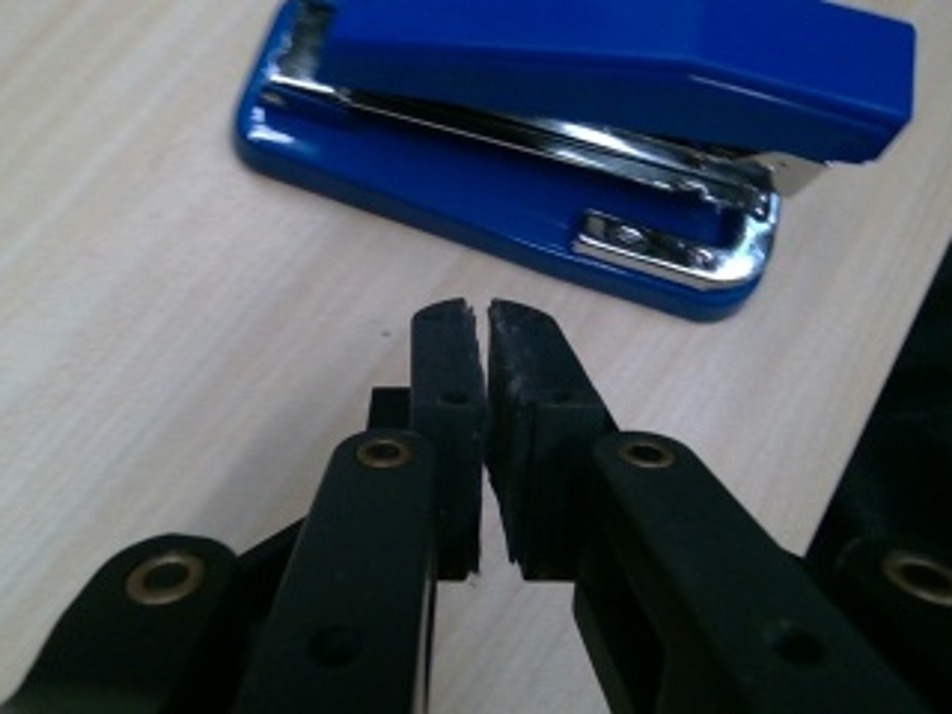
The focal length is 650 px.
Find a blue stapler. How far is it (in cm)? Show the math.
Position in the image: (602, 117)
Edges: (245, 159), (873, 159)
Size in the image = 873 - 245 = 628 px
Actual size ≈ 13.1 cm
Distance = focal length · actual size / size in the image = 650 · 13.1 / 628 = 13.6 cm
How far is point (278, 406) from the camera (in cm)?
14.3
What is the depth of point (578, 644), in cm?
13.8
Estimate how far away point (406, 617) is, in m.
0.051
